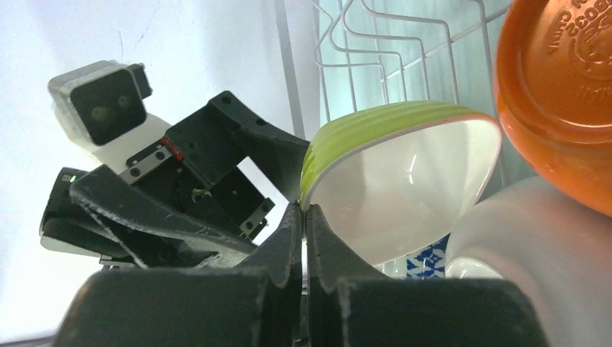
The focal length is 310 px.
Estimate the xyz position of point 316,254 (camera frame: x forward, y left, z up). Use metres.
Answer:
(0.085, -0.002, -0.022)

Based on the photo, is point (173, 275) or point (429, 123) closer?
point (173, 275)

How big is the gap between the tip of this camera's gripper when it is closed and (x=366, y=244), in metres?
0.060

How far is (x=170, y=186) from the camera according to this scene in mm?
212

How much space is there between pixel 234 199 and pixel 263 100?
1.449ft

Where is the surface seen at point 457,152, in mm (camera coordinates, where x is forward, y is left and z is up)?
(171, -83, 11)

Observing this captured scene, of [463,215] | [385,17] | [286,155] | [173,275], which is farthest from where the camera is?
[385,17]

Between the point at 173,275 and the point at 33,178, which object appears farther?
the point at 33,178

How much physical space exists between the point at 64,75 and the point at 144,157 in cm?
6.3

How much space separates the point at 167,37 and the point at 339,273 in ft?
1.934

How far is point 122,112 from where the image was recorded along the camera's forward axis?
0.205 metres

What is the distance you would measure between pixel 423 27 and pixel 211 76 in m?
0.434

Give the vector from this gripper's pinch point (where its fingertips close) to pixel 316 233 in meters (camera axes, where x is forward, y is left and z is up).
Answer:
(-0.048, -0.004, -0.003)

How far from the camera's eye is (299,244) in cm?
9.6

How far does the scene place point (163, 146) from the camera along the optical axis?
0.707 feet

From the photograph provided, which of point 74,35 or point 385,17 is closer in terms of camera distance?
point 385,17

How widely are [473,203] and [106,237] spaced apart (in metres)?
0.268

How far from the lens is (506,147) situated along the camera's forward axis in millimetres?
206

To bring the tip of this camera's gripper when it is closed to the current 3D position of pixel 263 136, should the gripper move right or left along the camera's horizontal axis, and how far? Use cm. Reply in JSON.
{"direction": "left", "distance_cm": 3.0}

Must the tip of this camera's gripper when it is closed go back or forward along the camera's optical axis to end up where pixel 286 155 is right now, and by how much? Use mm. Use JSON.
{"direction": "forward", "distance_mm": 68}

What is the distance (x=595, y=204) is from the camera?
0.287 feet

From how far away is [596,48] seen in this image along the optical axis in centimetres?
7.6

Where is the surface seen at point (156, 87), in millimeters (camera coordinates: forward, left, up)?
(570, 280, 159)

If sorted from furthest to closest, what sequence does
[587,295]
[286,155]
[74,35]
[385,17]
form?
[74,35], [385,17], [286,155], [587,295]

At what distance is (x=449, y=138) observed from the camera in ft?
0.556

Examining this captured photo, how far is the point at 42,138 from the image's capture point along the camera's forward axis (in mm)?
559

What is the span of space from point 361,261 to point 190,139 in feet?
0.570
